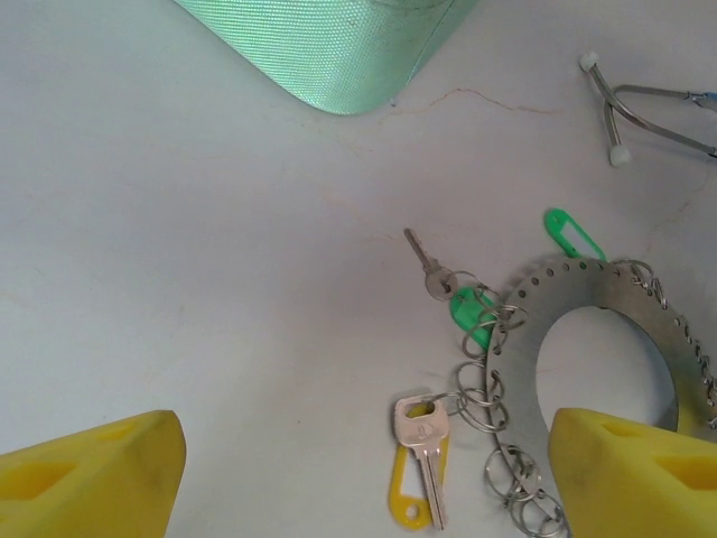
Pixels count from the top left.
> How far from the point at x=426, y=495 is the smaller silver key near x=425, y=261?
(a) 104 mm (b) 70 mm
(a) 104 mm
> Which one's nearer, the smaller silver key near x=425, y=261 or the yellow tag near x=401, y=500?
(a) the smaller silver key (b) the yellow tag
(b) the yellow tag
> How far do you reckon the yellow tag near x=401, y=500 is from the point at x=227, y=425?
(a) 118 mm (b) 77 mm
(b) 77 mm
> Can you tell me whether the point at x=615, y=479 or the point at x=219, y=415 is closer to the camera?
(a) the point at x=219, y=415 (b) the point at x=615, y=479
(b) the point at x=615, y=479
> Can you tell how far the point at x=45, y=54 is from the camera?
(a) 315 mm (b) 105 mm (c) 182 mm
(c) 182 mm
> How far away from the viewer does the point at x=617, y=119 sit?
(a) 307 mm (b) 146 mm
(a) 307 mm
> Is the point at x=426, y=495 more remote from the camera than the point at x=229, y=493?
(a) No (b) Yes
(b) Yes
> Could you check if the point at x=227, y=425 is closer to the camera than 67 mm?
(a) Yes (b) No
(b) No
